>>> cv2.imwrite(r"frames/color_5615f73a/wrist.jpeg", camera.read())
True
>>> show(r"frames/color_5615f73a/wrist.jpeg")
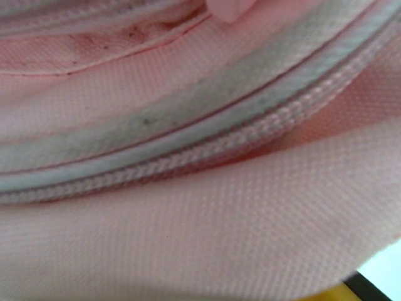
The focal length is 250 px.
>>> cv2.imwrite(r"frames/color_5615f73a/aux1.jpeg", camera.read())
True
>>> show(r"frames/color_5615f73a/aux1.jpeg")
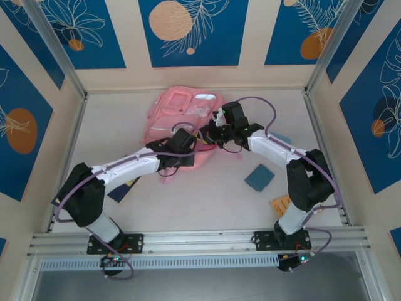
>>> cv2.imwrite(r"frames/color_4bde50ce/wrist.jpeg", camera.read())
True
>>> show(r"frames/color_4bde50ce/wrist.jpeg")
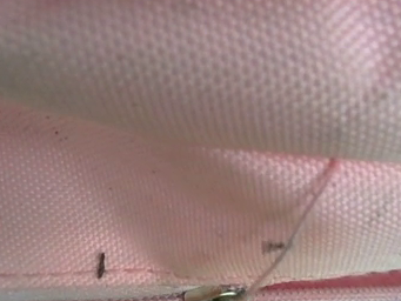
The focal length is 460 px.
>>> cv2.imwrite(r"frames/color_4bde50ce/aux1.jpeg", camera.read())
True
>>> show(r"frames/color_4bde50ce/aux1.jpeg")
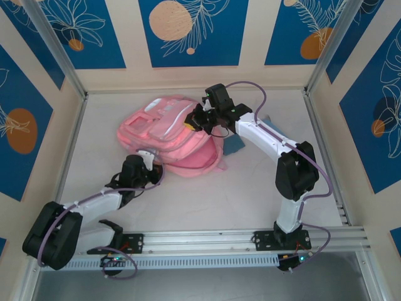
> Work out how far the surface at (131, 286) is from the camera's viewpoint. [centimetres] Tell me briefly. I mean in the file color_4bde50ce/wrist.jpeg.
Looks like 8.9 cm.
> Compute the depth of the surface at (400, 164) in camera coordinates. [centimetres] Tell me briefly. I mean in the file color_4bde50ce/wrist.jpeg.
About 7.7 cm.
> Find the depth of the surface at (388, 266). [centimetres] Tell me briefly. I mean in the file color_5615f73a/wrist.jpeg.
21.4 cm.
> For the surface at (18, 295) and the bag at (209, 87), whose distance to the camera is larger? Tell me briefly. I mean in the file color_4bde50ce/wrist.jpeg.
The surface at (18, 295), I'd say.
